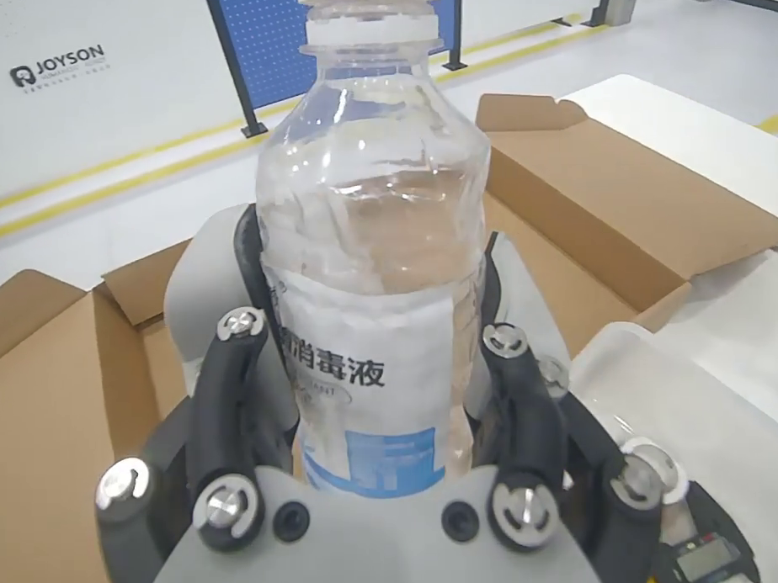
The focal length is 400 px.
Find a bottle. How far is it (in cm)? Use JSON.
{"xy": [370, 177], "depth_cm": 9.0}
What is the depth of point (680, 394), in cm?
27.7
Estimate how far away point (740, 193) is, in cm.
50.9
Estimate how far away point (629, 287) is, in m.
0.40
